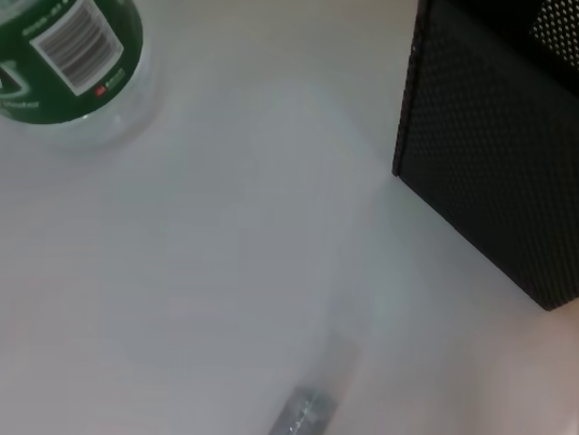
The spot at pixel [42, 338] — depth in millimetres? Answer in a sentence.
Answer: Relative to the camera, the spot at pixel [42, 338] sits at a depth of 223 millimetres.
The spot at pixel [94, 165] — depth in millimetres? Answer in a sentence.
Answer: Relative to the camera, the spot at pixel [94, 165] sits at a depth of 242 millimetres.
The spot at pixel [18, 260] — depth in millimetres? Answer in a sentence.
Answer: Relative to the camera, the spot at pixel [18, 260] sits at a depth of 233 millimetres.
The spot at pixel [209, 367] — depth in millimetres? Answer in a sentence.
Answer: Relative to the camera, the spot at pixel [209, 367] sits at a depth of 215 millimetres.
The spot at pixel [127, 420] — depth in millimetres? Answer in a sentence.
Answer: Relative to the camera, the spot at pixel [127, 420] sits at a depth of 212 millimetres.
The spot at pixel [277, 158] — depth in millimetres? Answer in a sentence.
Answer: Relative to the camera, the spot at pixel [277, 158] sits at a depth of 236 millimetres.
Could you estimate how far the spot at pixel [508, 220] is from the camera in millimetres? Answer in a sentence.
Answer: The spot at pixel [508, 220] has a depth from the camera of 182 millimetres.
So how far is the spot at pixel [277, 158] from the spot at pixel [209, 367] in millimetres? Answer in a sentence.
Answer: The distance of the spot at pixel [277, 158] from the spot at pixel [209, 367] is about 77 millimetres.
